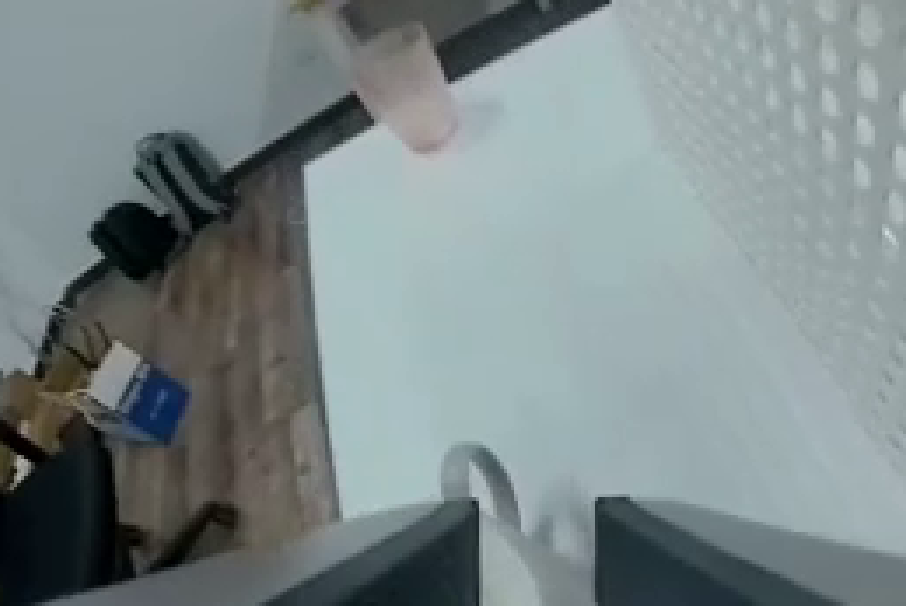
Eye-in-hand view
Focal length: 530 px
How long is the pink cup in reality (cm)? Leave out the unit.
Answer:
11.1
If I'm looking through this camera, how far away is the white table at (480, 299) (cm)? Leave out the unit.
Answer:
34.6
I'd like the distance from the camera to the pink cup. Measure in cm. Leave out the unit.
Answer:
41.9
How wide does the hand have to open to take the pink cup (cm)? Leave out the unit.
Answer:
7.0
